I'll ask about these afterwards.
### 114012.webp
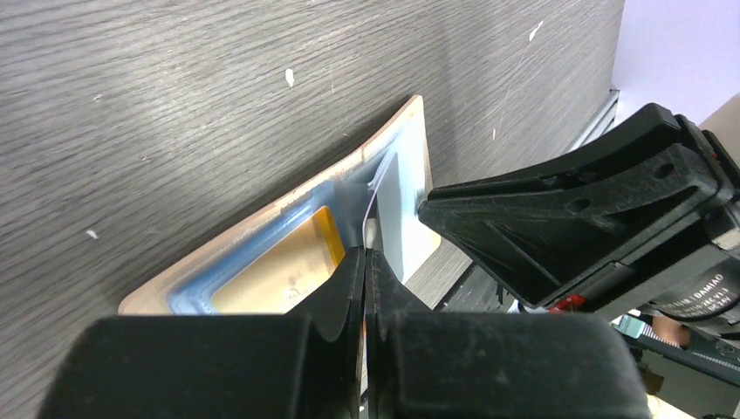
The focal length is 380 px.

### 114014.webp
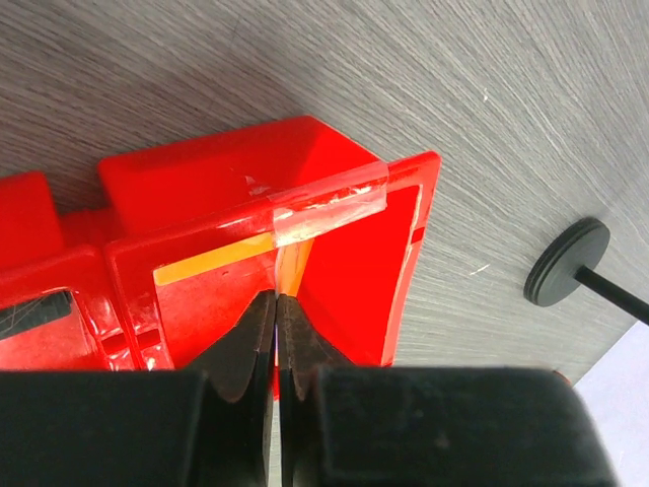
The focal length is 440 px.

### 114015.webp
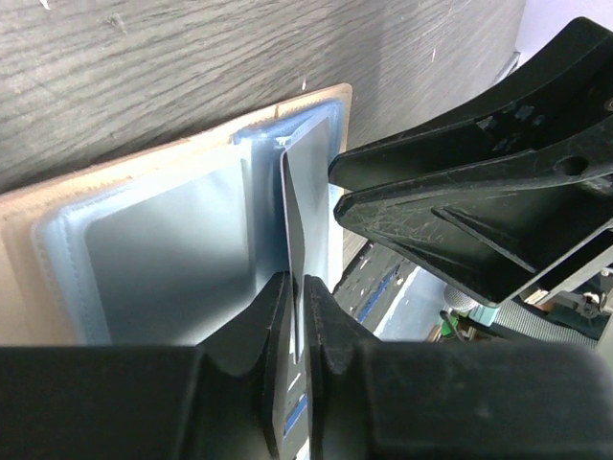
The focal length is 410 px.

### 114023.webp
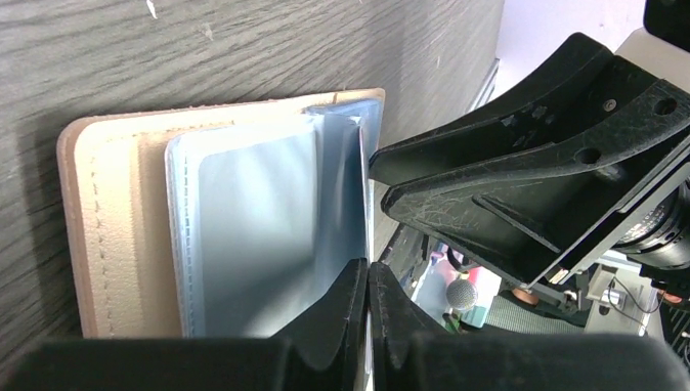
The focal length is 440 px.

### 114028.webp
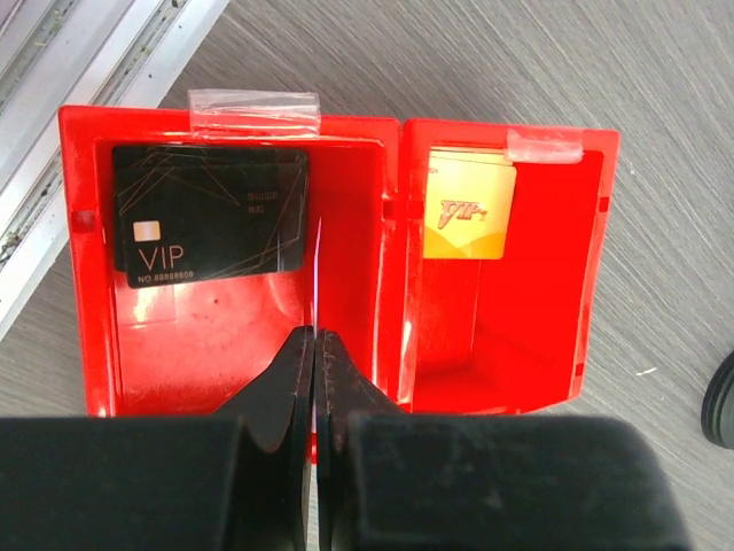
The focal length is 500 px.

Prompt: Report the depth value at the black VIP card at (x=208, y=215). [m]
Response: 0.225

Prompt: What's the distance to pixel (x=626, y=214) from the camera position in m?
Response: 0.381

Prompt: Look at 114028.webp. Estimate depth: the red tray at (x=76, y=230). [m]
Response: 0.152

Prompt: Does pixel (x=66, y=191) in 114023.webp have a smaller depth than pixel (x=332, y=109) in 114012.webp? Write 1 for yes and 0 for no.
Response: 1

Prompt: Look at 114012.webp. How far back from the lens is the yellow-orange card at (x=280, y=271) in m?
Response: 0.151

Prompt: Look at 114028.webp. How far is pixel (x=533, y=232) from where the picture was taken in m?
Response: 0.286

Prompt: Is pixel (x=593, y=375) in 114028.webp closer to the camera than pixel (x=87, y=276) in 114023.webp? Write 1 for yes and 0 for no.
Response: 0

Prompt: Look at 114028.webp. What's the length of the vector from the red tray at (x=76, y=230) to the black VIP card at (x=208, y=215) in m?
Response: 0.077

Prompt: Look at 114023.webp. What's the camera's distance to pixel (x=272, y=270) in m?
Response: 0.129

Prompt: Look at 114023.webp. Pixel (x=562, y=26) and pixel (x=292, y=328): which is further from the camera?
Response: pixel (x=562, y=26)

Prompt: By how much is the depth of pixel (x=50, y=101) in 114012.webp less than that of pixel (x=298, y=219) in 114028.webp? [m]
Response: 0.158

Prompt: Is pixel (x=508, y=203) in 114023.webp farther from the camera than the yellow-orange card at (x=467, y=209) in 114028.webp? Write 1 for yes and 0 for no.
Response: 0

